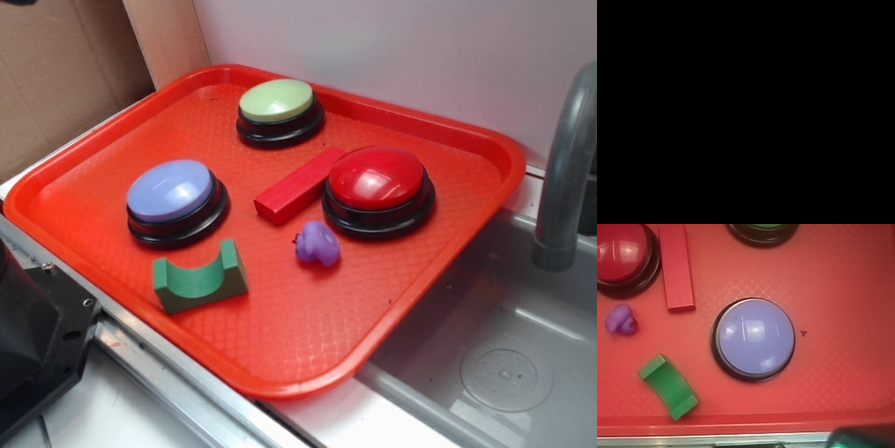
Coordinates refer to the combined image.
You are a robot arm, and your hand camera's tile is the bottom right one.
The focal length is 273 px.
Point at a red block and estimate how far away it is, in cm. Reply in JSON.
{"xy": [678, 268], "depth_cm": 28.4}
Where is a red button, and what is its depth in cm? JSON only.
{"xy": [616, 250], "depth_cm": 26.0}
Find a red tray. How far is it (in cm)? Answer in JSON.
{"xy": [861, 337], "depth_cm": 29.7}
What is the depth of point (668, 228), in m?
0.284
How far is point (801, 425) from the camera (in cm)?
28.2
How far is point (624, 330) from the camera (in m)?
0.282
